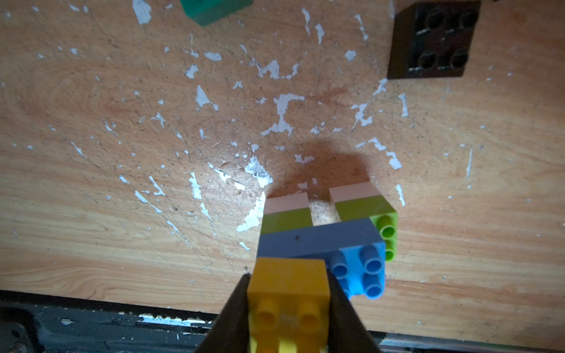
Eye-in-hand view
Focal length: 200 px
### What planar move lines the claw up with the blue brick @ (348, 244), no forward motion? (Unit: centimeters) Positive means right and down.
+3.1, -1.3

### Could you estimate how far the lego @ (289, 284) is from the fingertips of the gripper? (Unit: centimeters)
2.3

### What distance along the pointing axis separates the jaws from the blue brick @ (348, 244)? (Unit: centimeters)
1.0

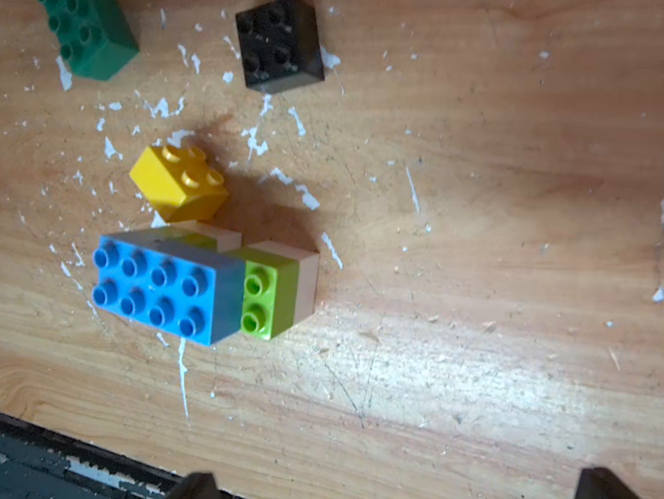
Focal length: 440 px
### What planar move lines the claw up with the yellow brick @ (177, 181), no forward motion? (Unit: centimeters) Use signs: + is right and down.
-10.7, -1.8

### What distance along the pointing axis separates the jaws from the yellow brick @ (177, 181)? (Unit: centimeters)
13.8

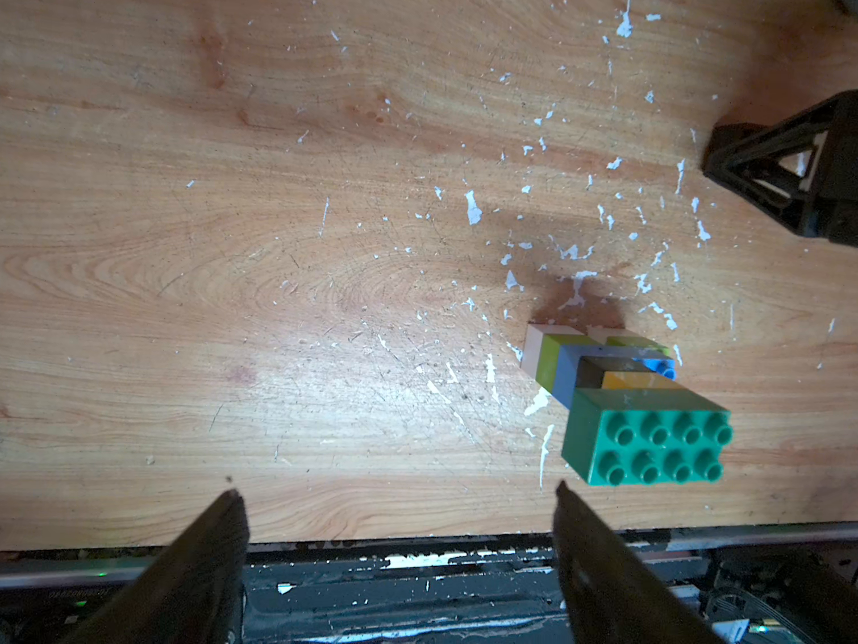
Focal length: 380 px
### What distance along the pointing axis separates the jaws from the long dark green plastic brick @ (639, 436)? (Unit: centimeters)
5.1

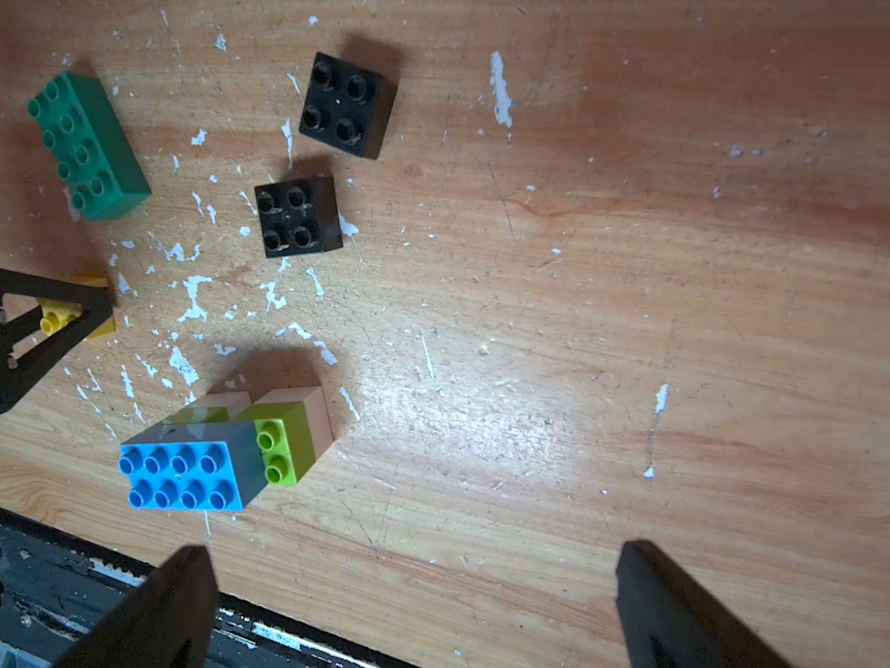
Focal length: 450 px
### What distance along the pointing axis separates the jaws from the square black brick @ (350, 95)? (Unit: centimeters)
13.8

